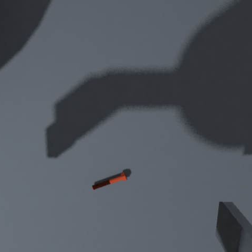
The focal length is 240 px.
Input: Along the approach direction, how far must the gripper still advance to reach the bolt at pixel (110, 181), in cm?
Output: 3.9
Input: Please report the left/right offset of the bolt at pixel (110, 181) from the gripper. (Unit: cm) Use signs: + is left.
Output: -0.7
